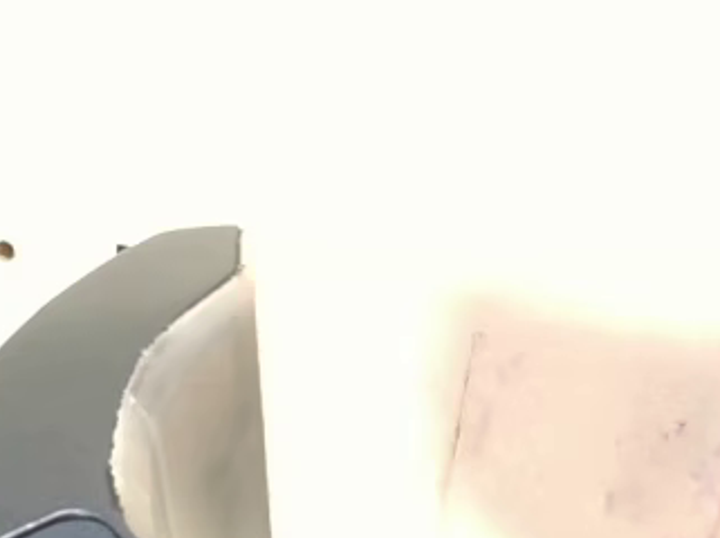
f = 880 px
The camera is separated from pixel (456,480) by 26.7 cm.
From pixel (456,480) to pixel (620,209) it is 9.3 cm.
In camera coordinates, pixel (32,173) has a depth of 26.5 cm.
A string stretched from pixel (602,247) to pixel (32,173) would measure 16.8 cm.
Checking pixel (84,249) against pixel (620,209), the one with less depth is pixel (620,209).
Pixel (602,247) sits 23.7 cm from the camera.
